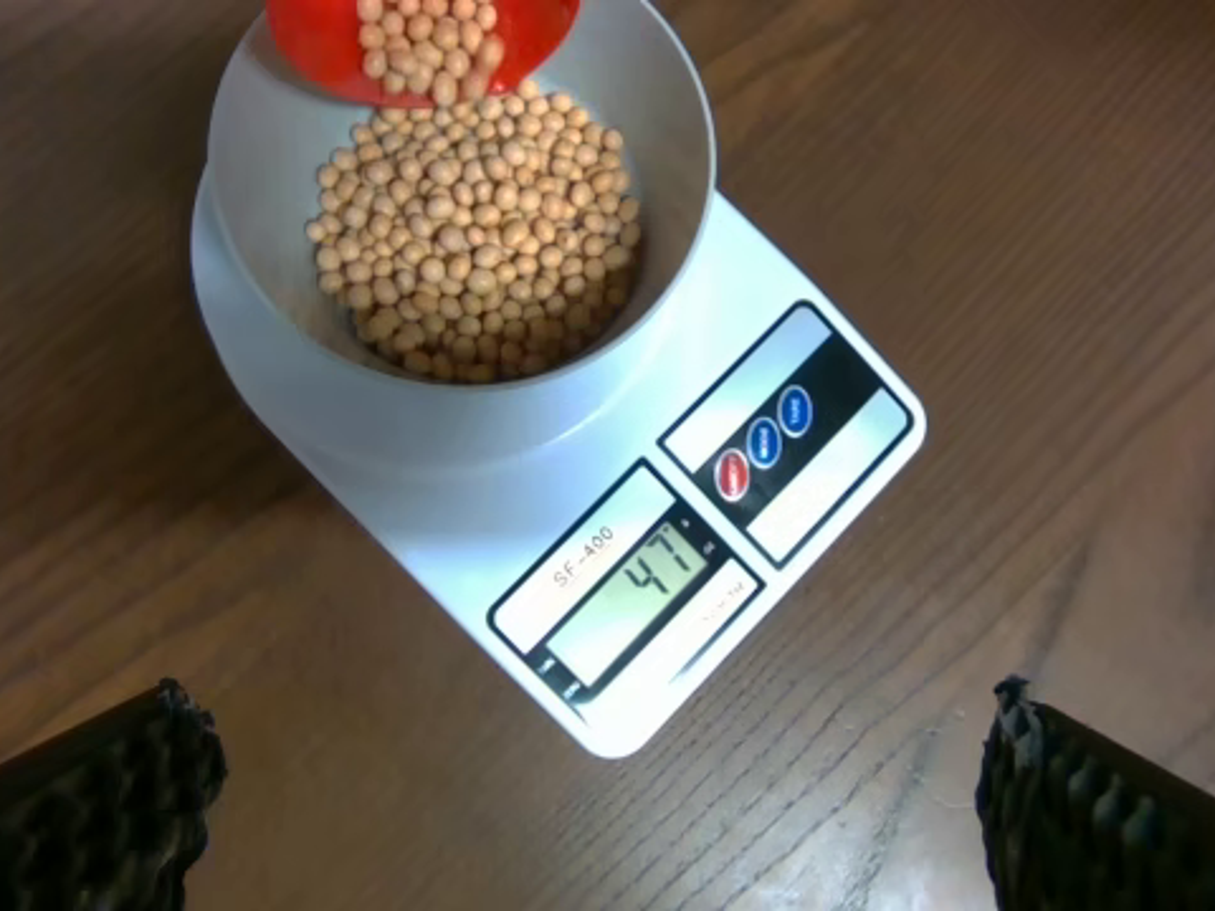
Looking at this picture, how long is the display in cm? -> 5.1 centimetres
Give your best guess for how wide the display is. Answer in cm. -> 1.9 centimetres
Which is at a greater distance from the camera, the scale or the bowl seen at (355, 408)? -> the scale
